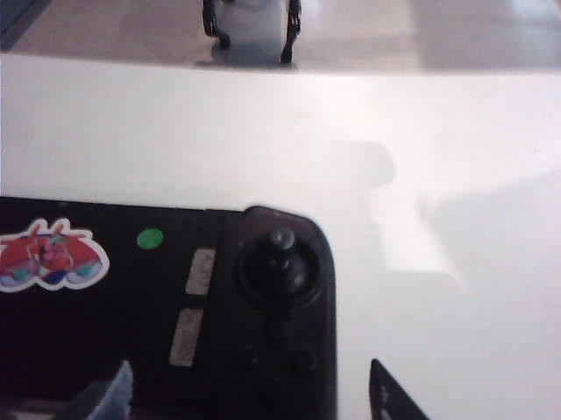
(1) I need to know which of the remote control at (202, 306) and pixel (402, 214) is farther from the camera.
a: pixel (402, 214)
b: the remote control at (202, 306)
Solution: a
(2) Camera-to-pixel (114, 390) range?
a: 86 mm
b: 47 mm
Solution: a
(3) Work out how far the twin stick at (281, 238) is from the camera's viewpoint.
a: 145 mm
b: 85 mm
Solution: a
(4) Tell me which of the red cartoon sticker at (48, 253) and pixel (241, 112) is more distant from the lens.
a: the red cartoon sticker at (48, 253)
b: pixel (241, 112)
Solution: b
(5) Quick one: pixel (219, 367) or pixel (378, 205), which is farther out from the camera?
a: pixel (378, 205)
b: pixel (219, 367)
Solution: a
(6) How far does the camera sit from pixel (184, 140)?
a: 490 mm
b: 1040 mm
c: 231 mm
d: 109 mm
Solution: c
